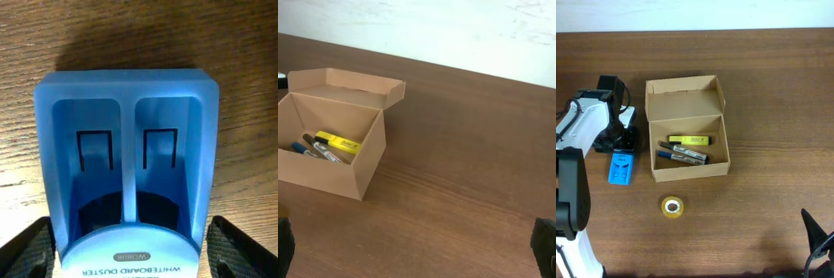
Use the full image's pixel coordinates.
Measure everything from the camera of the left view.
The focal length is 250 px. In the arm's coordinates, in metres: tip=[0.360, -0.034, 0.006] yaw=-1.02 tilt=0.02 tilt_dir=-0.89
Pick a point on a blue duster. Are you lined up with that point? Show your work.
Blue duster: pixel (127, 154)
Going straight down, the gripper lands at: (132, 228)
Error right in the picture ≈ -0.001 m
Error up in the picture ≈ 0.036 m
Picture right, in the arm's axes = (cos(yaw), sin(yaw)) = (cos(-1.02), sin(-1.02)) = (0.523, -0.852)
Picture up, in the arm's axes = (-sin(yaw), cos(yaw)) = (0.852, 0.523)
Move = error right × picture right + error up × picture up = -0.001 × (0.523, -0.852) + 0.036 × (0.852, 0.523) = (0.030, 0.020) m
Target = tip + move = (0.360, -0.034) + (0.030, 0.020) = (0.390, -0.014) m
Length of the move = √(0.030² + 0.020²) = 0.036 m
Lined up (within 0.02 m)? 0.036 ≥ 0.02, so no
